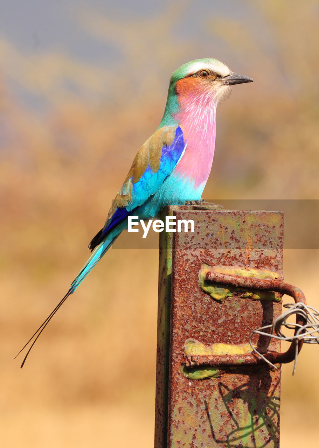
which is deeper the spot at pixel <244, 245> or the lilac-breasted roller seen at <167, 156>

The lilac-breasted roller seen at <167, 156>, I'd say.

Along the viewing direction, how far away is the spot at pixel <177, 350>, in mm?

Depth: 542 mm.

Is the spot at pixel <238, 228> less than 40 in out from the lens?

Yes

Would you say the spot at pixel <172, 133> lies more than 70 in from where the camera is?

No

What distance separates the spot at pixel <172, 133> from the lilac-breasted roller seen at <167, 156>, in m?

Best guess: 0.027 m.

